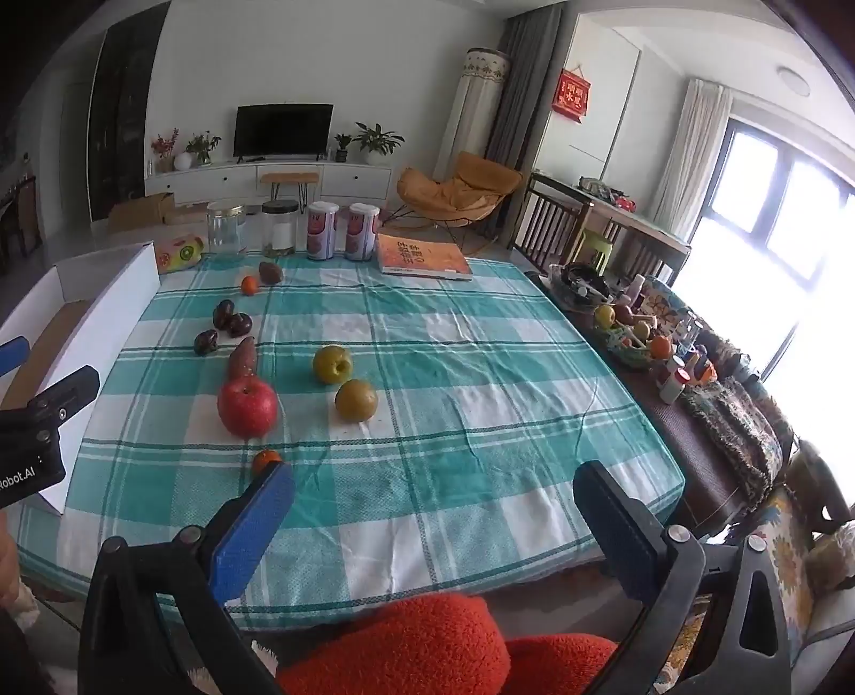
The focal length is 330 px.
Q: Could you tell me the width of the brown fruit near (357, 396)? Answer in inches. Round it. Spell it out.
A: two inches
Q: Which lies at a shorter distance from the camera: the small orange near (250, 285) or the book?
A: the small orange
